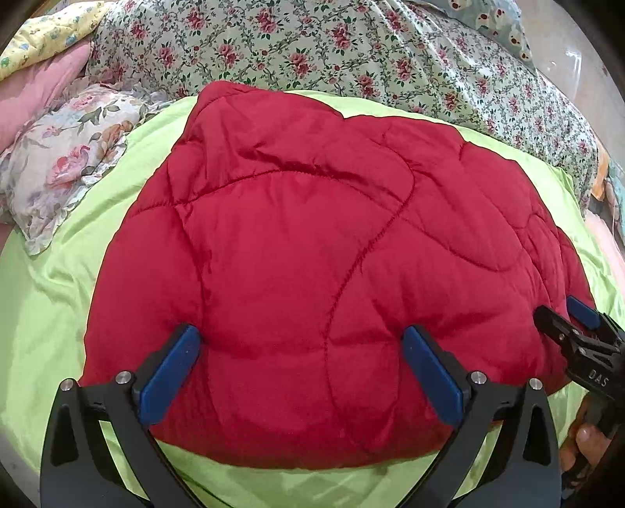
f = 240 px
**Question:** Is the spot at pixel x=168, y=88 further back in the scene than the red quilted padded garment at pixel x=305, y=234? Return a boolean.
**Answer:** true

**Question:** How far does the spot at pixel x=492, y=206 lie from the point of view of this shot?
**Answer:** The camera's distance to the spot at pixel x=492, y=206 comes out to 5.6in.

**Question:** Please report the distance between the lens and the spot at pixel x=193, y=355.
**Answer:** The distance between the lens and the spot at pixel x=193, y=355 is 3.5in.

**Question:** What distance is the spot at pixel x=374, y=330 from the camera at?
**Answer:** The range from the camera to the spot at pixel x=374, y=330 is 3.7in.

**Question:** I'd like the distance from the camera to the spot at pixel x=125, y=257.
**Answer:** From the viewpoint of this photo, the spot at pixel x=125, y=257 is 4.2in away.

**Question:** Relative to the camera, is the spot at pixel x=314, y=355 nearer than the spot at pixel x=495, y=191? Return a boolean.
**Answer:** true

